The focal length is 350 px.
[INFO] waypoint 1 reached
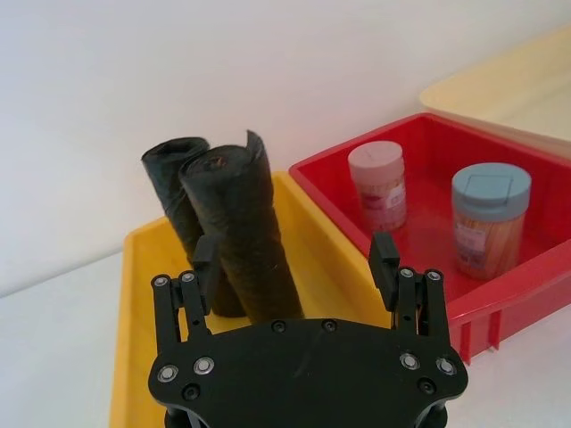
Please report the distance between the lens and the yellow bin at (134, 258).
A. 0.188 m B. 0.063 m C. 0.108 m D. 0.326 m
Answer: D.
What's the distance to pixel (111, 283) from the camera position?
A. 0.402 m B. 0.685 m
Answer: A.
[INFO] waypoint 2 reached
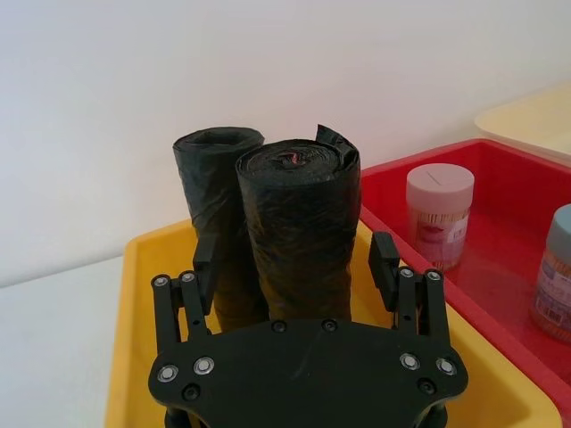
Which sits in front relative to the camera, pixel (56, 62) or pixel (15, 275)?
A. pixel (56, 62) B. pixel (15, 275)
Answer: A.
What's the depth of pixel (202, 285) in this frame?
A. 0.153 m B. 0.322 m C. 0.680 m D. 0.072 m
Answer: A.
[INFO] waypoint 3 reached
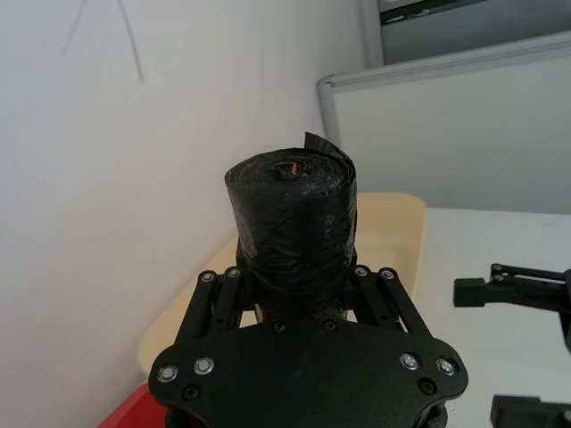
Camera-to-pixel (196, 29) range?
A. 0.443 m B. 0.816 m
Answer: A.
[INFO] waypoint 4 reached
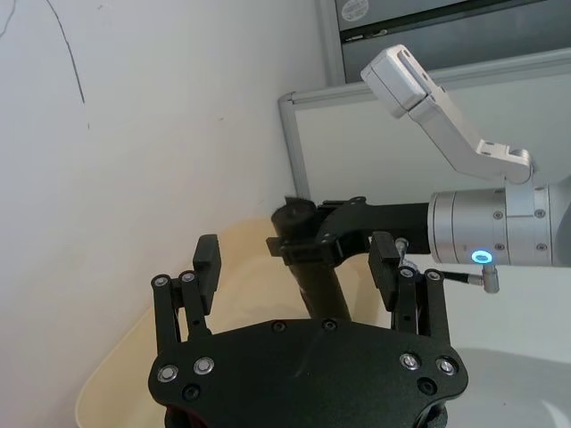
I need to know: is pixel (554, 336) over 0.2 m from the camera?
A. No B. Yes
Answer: B.
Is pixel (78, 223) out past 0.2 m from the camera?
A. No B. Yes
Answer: B.
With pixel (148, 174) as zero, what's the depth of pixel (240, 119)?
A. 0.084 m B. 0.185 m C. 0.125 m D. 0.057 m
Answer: B.
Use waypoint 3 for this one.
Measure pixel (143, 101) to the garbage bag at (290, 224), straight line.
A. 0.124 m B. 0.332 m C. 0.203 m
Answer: B.
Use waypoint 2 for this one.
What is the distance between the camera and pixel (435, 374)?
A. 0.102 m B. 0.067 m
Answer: A.
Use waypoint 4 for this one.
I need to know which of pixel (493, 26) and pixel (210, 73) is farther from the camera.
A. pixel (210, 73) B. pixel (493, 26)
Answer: B.
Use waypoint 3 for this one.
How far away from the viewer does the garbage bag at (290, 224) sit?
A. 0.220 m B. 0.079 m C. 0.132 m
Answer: C.
